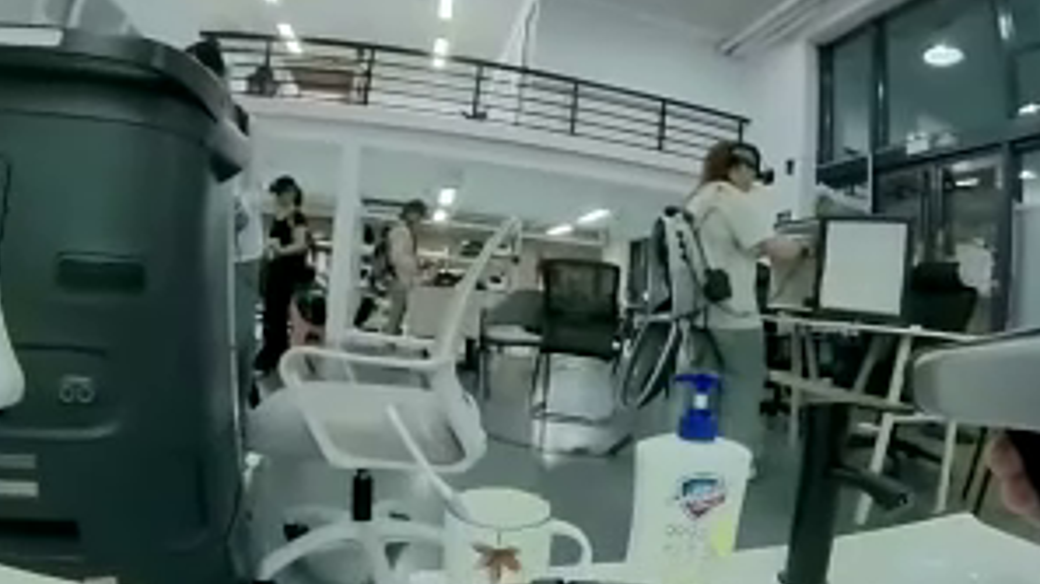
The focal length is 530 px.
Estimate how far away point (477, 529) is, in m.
0.329
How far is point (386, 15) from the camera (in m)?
5.707
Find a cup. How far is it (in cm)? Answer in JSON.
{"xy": [498, 547], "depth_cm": 32.8}
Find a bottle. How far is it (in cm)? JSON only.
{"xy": [695, 473], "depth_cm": 38.1}
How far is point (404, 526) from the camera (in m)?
1.145
